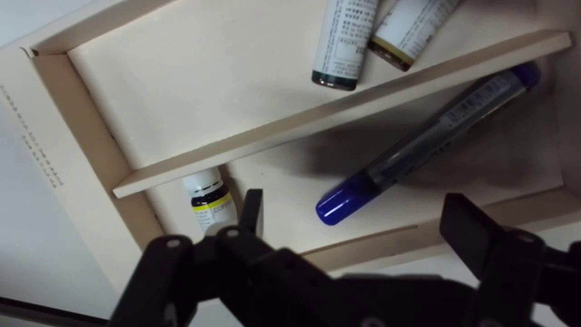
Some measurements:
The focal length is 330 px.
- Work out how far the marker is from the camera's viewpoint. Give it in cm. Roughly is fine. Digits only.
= 17
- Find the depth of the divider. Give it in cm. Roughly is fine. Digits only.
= 17
